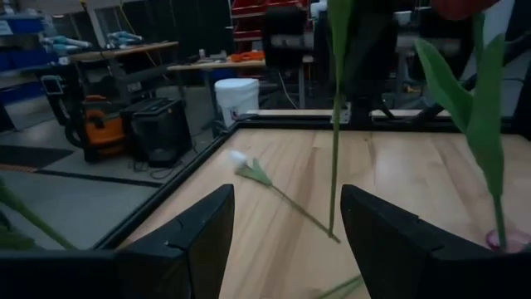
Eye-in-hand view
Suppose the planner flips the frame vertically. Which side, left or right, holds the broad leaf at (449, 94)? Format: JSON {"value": "right"}
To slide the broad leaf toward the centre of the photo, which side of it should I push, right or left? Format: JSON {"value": "right"}
